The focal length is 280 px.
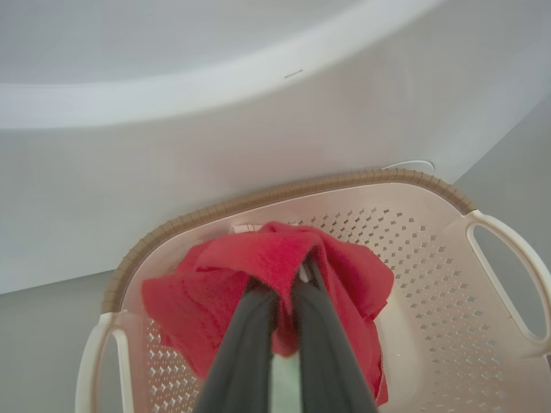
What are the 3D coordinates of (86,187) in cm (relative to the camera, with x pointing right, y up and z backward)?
(-12.2, 1.2, -18.2)

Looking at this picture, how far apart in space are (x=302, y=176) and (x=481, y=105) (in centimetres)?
14.5

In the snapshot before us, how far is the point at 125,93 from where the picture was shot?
142mm

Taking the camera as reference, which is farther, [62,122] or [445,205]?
[445,205]

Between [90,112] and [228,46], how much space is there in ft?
0.263

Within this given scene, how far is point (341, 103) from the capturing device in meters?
0.166

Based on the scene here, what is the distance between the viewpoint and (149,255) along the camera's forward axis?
22.2 cm

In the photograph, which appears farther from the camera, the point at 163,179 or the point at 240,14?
the point at 163,179

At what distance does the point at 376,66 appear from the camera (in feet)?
0.480

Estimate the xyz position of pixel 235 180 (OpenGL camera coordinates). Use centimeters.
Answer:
(-3.0, 1.9, -21.0)

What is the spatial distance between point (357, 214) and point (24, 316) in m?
0.381

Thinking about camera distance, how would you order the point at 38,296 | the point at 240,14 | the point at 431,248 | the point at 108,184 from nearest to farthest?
the point at 240,14
the point at 108,184
the point at 431,248
the point at 38,296

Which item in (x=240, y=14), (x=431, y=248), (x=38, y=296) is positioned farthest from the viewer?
(x=38, y=296)

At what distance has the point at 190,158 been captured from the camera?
0.593ft

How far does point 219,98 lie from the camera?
0.156 meters

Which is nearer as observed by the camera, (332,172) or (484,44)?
(484,44)

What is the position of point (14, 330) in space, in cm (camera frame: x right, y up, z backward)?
(-29.0, -13.7, -30.8)

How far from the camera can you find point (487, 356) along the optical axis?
0.672 ft

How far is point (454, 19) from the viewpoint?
5.06 inches

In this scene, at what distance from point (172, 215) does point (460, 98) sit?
0.765 feet

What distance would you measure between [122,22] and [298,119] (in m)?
0.099

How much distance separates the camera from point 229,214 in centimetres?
23.9

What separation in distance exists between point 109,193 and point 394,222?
9.13 inches
